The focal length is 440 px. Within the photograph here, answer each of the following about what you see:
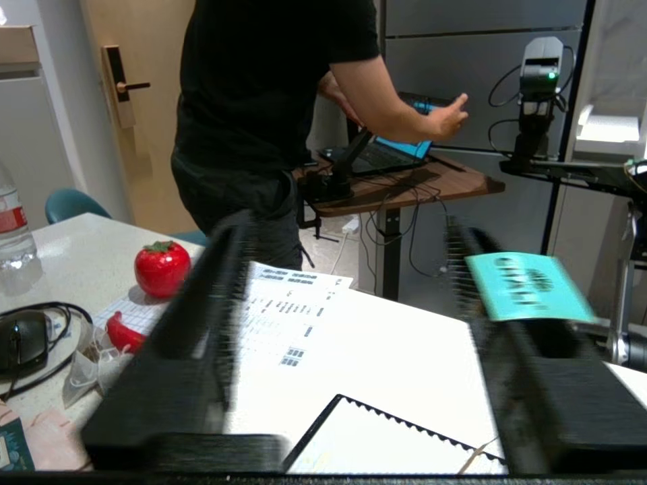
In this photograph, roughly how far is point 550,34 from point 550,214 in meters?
0.599

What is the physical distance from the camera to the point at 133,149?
2399mm

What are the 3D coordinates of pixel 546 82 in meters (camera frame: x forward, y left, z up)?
(0.929, -0.468, 0.336)

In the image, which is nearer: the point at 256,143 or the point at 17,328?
the point at 17,328

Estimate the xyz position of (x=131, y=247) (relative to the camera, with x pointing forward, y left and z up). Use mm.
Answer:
(745, 330, -9)

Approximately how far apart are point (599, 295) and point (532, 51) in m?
1.029

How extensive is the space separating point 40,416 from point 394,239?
3.913 ft

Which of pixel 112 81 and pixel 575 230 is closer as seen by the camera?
pixel 575 230

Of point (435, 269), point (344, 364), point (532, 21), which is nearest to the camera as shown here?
point (344, 364)

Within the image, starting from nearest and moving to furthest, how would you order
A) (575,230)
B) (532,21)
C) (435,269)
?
(532,21), (575,230), (435,269)

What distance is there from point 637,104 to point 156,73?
2291 mm

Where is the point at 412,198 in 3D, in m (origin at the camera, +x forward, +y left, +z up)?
(1.090, -0.220, 0.109)

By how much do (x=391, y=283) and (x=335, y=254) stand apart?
2.778 ft

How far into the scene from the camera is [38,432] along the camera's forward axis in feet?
1.272

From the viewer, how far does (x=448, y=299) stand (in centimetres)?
184.1

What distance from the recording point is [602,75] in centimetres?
177.0

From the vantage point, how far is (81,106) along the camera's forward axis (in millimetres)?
2162

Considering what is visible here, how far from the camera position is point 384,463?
181 millimetres

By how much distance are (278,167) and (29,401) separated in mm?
652

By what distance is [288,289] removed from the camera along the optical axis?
60.8cm

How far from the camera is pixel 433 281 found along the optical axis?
6.109ft

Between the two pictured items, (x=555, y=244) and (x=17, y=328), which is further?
(x=555, y=244)

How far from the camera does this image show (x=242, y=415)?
404 millimetres
